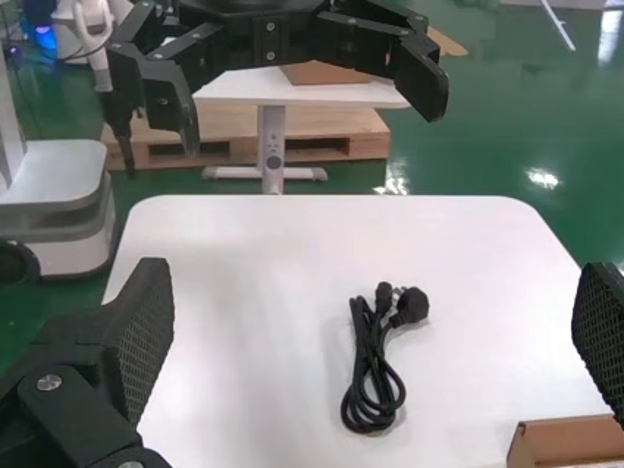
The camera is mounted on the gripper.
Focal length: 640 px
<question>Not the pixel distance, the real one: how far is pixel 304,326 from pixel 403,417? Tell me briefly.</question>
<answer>Somewhere around 6.2 in.</answer>
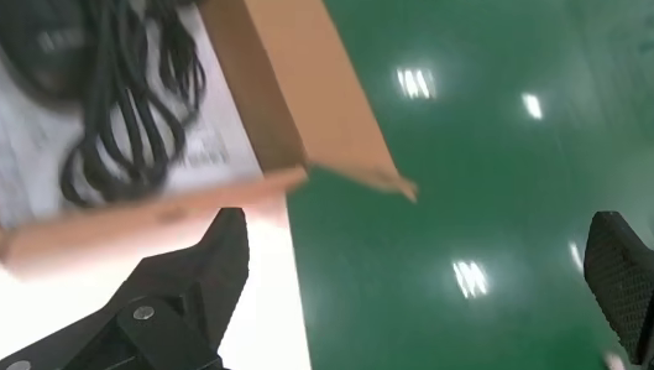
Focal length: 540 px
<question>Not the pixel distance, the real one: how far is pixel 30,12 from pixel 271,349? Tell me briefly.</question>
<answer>Somewhere around 10.0 in.</answer>
